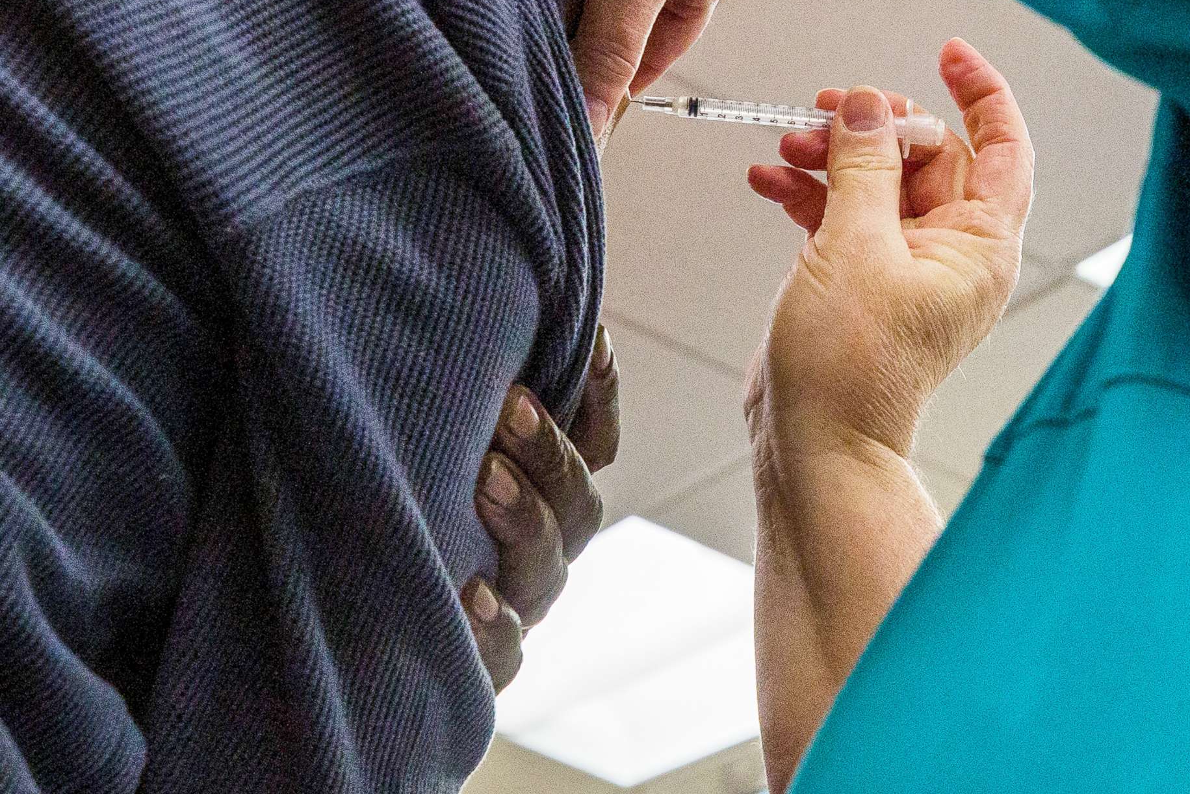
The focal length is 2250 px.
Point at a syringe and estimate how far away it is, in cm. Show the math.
Location: (790, 116)
Opposite edges: (635, 102), (945, 132)
Apparent size = sqrt((945 - 635)^2 + (132 - 102)^2) = 311 px
Actual size: about 10.5 cm
Depth = focal length * actual size / apparent size = 2250 * 10.5 / 311 = 76.0 cm
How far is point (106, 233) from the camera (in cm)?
51.6
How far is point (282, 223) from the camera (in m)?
0.533
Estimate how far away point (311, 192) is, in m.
0.540
